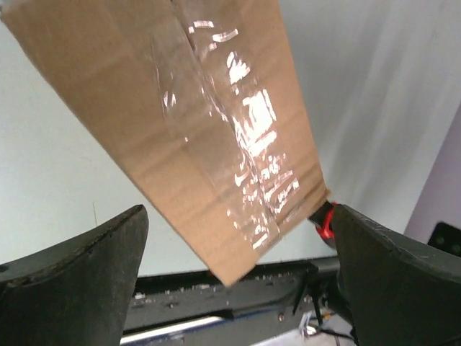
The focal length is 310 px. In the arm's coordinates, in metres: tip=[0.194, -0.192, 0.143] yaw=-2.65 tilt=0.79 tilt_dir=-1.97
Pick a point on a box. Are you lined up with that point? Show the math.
Box: at (169, 72)
Spot straight below the gripper: (220, 197)
Offset right in the image ~ -0.021 m
Offset up in the image ~ 0.063 m
Image right, in the arm's axes = (cos(yaw), sin(yaw)) = (cos(-2.65), sin(-2.65)) = (-0.882, -0.472)
Image up, in the arm's axes = (-sin(yaw), cos(yaw)) = (0.472, -0.882)
Move = offset right * image right + offset up * image up = -0.021 * (-0.882, -0.472) + 0.063 * (0.472, -0.882) = (0.048, -0.046) m
Goal = tip + move = (0.194, -0.192) + (0.048, -0.046) = (0.242, -0.238) m
Distance to move = sqrt(0.048**2 + (-0.046)**2) = 0.066 m
Lined up (within 0.02 m)? 0.066 >= 0.02, so no
